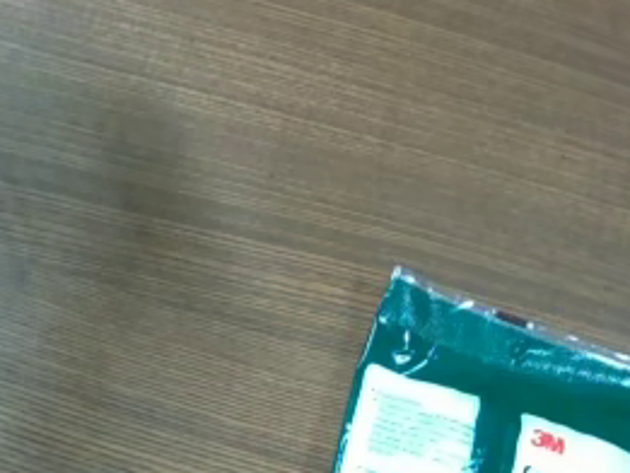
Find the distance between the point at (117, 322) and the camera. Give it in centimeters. 33.9
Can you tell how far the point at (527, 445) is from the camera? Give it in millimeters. 347
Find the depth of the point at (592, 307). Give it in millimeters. 390
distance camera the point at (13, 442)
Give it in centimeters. 31.6
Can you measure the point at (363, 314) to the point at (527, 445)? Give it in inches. 3.6
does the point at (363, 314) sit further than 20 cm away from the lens yes
